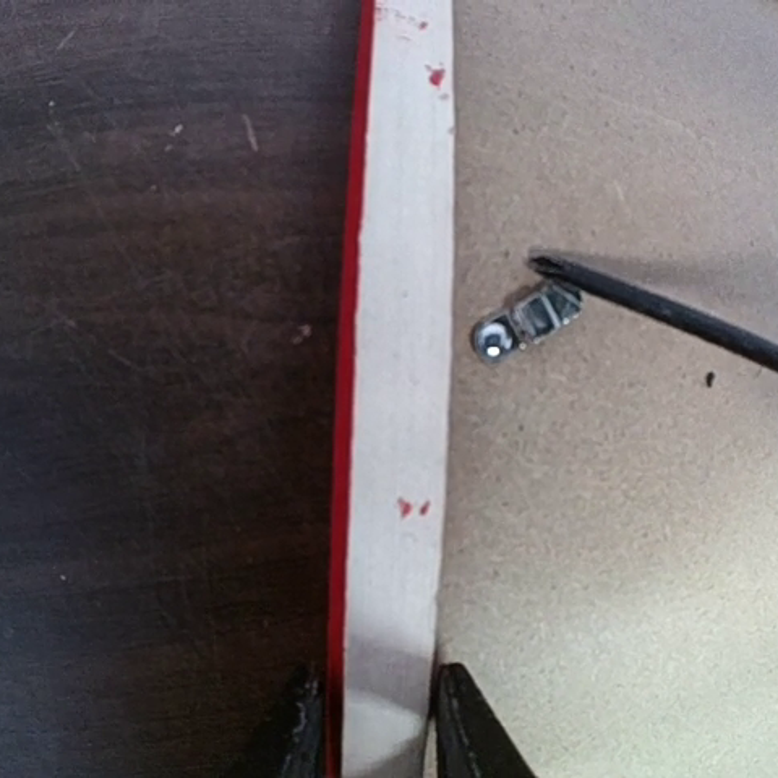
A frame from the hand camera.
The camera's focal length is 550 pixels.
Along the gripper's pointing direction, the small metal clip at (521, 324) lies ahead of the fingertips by 2.9 centimetres.
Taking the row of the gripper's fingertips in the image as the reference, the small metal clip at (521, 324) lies above it.
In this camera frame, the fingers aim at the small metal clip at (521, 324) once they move up.
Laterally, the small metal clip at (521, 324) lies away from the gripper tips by 2.5 centimetres to the right.
